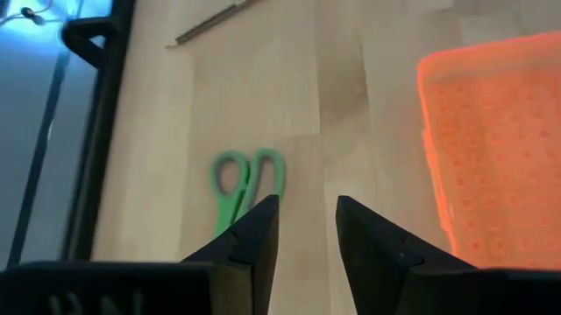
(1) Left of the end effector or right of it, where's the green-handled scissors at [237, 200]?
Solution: left
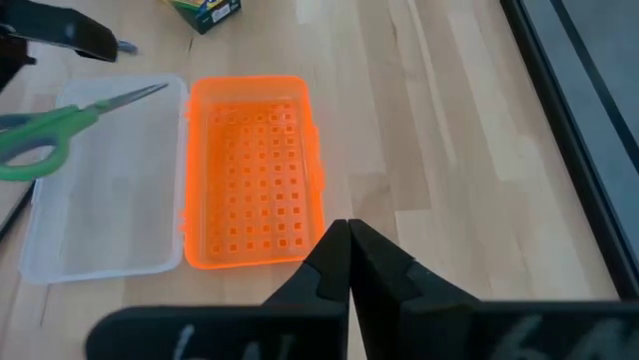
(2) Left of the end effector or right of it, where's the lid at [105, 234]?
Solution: left
